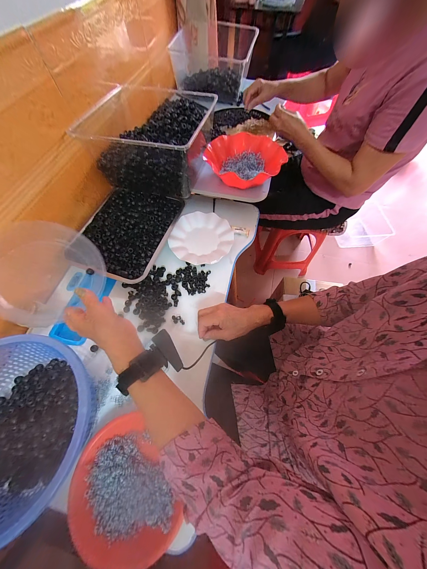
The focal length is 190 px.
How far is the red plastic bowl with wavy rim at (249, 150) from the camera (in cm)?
57.1
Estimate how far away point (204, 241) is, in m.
0.552
